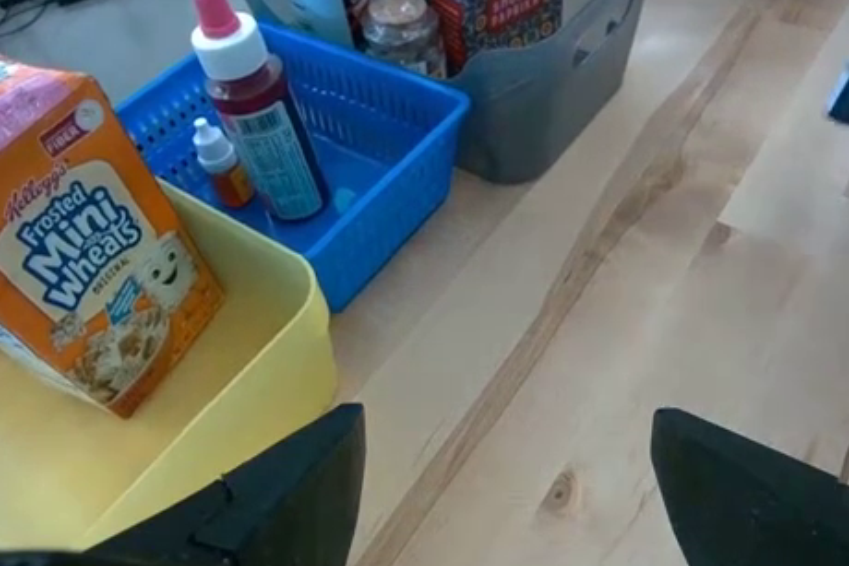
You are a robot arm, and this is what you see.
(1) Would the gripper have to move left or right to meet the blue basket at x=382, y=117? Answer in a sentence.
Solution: To reach the blue basket at x=382, y=117, the hand has to go left.
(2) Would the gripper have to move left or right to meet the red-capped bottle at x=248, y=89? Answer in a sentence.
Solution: To reach the red-capped bottle at x=248, y=89, the hand has to go left.
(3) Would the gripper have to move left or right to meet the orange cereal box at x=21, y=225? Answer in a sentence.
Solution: To reach the orange cereal box at x=21, y=225, the hand has to go left.
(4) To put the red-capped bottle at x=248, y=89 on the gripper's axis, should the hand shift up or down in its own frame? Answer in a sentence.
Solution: For pointing at the red-capped bottle at x=248, y=89, the required vertical shift in the gripper's frame is up.
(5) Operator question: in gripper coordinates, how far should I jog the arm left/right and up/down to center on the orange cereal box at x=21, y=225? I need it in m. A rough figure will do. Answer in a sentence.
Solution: To center the orange cereal box at x=21, y=225 on the tool axis, the gripper moves 0.15 meters to the left and 0.02 meters up.
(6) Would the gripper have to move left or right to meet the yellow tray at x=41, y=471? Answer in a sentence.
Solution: To reach the yellow tray at x=41, y=471, the hand has to go left.
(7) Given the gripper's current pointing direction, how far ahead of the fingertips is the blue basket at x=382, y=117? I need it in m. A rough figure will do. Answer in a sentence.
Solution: The approach depth from the fingertips to the blue basket at x=382, y=117 is about 0.22 meters.
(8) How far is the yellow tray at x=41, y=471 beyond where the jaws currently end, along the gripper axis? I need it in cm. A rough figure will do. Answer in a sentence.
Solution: The forward distance from the fingertips along the gripper's pointing direction to the yellow tray at x=41, y=471 is 11 centimeters.
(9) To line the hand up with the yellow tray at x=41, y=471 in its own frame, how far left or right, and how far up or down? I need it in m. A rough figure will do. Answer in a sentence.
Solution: To line the gripper up with the yellow tray at x=41, y=471 in its own frame, it should move 0.18 meters to the left and 0.09 meters down.
